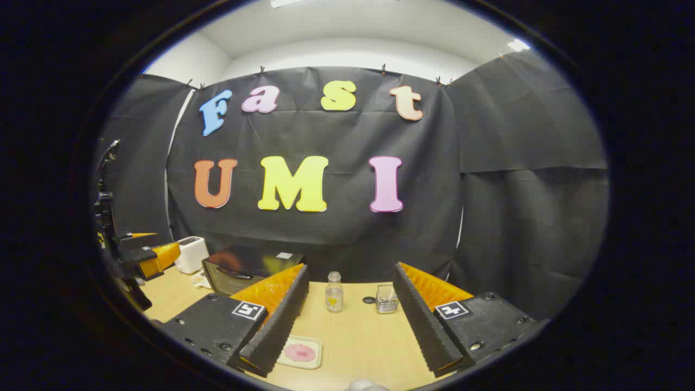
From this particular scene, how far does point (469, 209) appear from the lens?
2.353ft

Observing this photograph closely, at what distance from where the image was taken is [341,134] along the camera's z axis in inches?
32.46

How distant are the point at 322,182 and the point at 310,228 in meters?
0.257

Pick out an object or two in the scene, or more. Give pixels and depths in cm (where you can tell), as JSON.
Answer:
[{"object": "toaster", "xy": [193, 254]}, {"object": "oven", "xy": [239, 271], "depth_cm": 42.5}, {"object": "tray", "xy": [301, 352]}]

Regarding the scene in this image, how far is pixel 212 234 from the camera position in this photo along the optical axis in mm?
719

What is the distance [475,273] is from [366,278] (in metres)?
0.571

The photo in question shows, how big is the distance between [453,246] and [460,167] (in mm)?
495

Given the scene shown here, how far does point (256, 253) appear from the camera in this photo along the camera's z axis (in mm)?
590

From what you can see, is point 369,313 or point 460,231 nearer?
point 369,313

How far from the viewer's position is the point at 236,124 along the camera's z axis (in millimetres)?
718

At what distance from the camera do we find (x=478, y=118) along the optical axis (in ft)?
2.034

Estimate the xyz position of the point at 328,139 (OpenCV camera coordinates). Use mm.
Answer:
(-105, -345, 818)

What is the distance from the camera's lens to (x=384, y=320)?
44.0 centimetres

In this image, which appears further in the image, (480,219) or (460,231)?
(460,231)

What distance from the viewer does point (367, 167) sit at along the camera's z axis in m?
0.814

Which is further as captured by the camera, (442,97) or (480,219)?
(442,97)

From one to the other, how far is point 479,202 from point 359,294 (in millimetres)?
728

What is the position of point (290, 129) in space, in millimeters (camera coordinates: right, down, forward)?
(-306, -418, 801)
